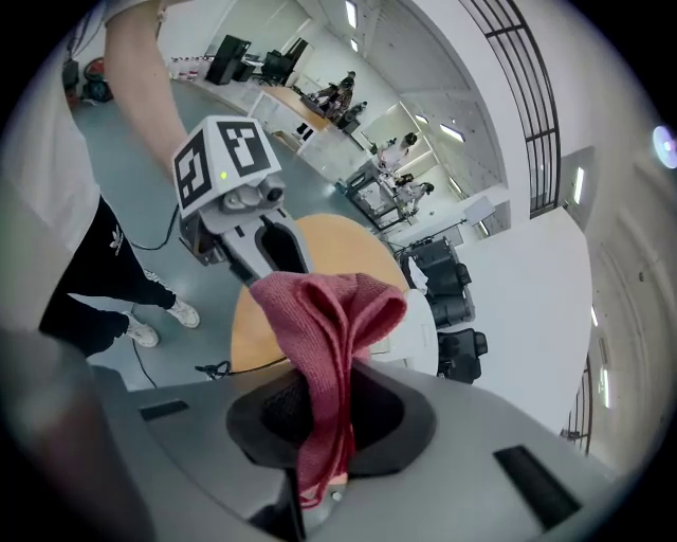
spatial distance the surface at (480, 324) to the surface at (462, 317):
2 ft.
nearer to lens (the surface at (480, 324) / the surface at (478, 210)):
The surface at (478, 210).
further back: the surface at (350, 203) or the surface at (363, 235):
The surface at (350, 203).
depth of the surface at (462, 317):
6 ft.
